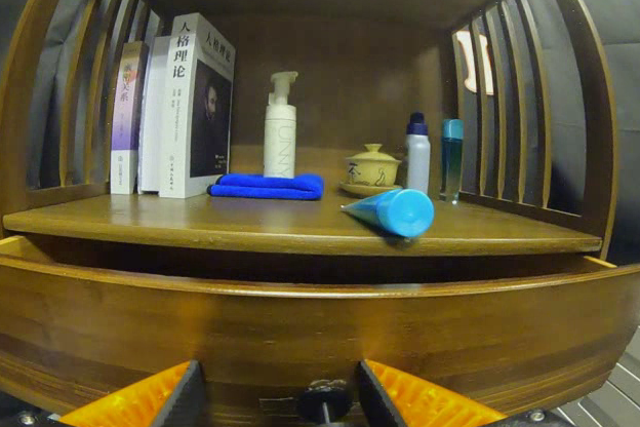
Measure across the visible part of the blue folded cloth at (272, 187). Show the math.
True size ≈ 13.5 cm
Endpoints: (210, 186), (323, 188)
Size in pixels = √((323 - 210)² + (188 - 186)²) = 113 px
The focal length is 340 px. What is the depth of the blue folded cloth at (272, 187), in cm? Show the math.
Distance = focal length · true size / size in pixels = 340 · 13.5 / 113 = 40.6 cm
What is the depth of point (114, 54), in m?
0.368
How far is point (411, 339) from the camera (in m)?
0.132
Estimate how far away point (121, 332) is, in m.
0.133
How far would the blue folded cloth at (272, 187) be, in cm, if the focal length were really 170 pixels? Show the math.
Distance = focal length · true size / size in pixels = 170 · 13.5 / 113 = 20.3 cm
